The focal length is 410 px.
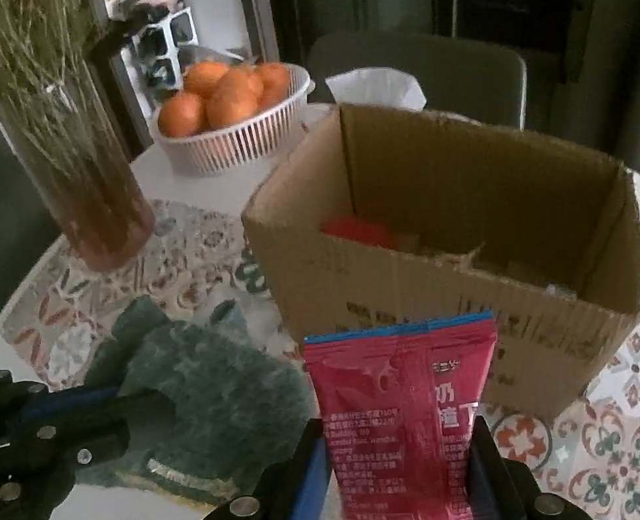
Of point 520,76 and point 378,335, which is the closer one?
point 378,335

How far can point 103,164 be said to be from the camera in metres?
0.419

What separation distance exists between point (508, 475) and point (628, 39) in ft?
5.296

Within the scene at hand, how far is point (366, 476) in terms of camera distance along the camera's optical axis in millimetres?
97

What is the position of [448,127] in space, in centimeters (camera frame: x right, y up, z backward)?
(9.3, 10.4, -28.9)

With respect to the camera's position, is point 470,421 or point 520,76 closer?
point 470,421

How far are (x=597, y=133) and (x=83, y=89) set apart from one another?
1687 mm

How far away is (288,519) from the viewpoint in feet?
0.231

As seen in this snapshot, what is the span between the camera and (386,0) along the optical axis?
1.303m

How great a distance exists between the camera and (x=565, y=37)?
1142mm

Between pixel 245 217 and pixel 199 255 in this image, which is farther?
pixel 199 255

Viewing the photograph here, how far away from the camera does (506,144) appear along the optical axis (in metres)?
0.273

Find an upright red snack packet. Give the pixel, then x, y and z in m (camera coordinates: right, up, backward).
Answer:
(401, 437), at (0.021, -0.046, -0.097)

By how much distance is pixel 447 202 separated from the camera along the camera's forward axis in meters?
0.338

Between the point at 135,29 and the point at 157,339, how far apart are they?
1875mm

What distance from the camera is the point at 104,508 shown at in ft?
0.904

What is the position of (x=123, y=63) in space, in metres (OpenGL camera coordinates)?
(-0.978, 0.966, -1.638)

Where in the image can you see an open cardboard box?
(454,265)

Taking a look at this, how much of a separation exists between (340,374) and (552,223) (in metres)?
0.267
